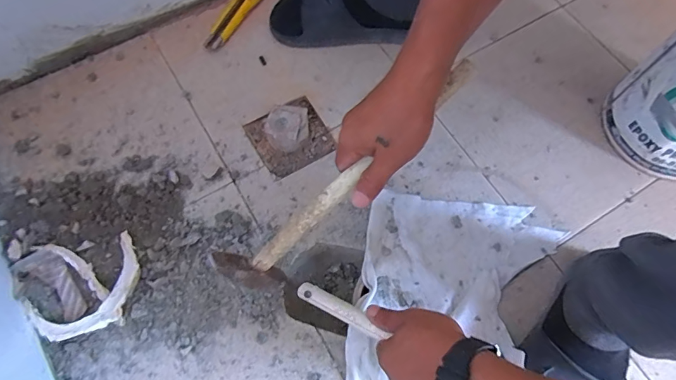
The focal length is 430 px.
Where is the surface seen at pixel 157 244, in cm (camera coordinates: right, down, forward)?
(-23.0, 6.9, 54.5)

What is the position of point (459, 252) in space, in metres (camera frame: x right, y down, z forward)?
(0.156, 0.080, 0.545)

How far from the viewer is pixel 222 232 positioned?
0.553 metres

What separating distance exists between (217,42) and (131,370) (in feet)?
1.557

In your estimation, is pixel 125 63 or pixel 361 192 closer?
pixel 361 192

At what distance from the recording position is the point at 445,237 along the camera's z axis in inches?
21.70

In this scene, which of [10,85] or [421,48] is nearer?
[421,48]

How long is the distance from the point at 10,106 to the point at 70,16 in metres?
0.170

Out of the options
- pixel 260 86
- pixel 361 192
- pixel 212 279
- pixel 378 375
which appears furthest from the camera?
pixel 260 86

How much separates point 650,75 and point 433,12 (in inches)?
14.11

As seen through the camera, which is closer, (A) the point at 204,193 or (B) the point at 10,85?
(A) the point at 204,193

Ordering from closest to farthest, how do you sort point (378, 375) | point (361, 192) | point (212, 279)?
point (361, 192), point (378, 375), point (212, 279)

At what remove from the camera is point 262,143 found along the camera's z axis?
610 mm

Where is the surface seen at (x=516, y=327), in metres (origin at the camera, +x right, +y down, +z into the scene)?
(0.214, 0.164, 0.510)

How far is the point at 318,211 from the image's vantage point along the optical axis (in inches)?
17.02

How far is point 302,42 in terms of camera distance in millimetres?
661

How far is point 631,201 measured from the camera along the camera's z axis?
0.579 meters

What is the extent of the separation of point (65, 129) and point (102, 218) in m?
0.170

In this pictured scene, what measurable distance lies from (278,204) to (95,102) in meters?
0.330

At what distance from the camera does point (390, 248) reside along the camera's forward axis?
1.794ft

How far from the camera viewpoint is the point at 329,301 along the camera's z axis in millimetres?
504

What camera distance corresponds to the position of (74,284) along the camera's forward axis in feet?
1.707

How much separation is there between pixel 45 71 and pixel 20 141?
0.394ft
